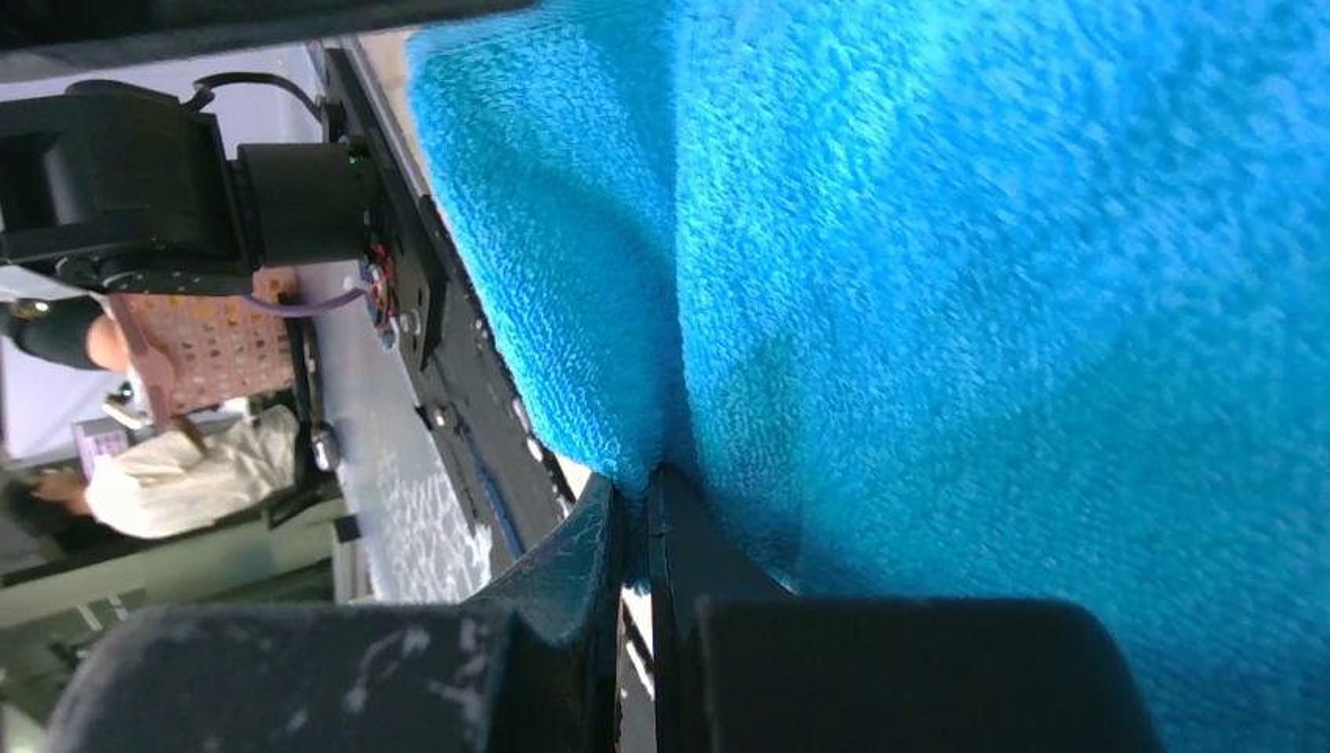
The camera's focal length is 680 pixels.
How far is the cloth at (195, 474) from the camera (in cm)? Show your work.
True size ≈ 35.7 cm
Endpoints: (187, 440), (208, 524)
Size in pixels = √((208 − 187)² + (524 − 440)²) = 87 px
Distance from the camera = focal length × true size ÷ size in pixels = 680 × 35.7 ÷ 87 = 279.0 cm
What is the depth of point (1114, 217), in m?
0.08
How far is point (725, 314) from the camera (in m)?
0.13
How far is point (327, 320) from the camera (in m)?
0.63
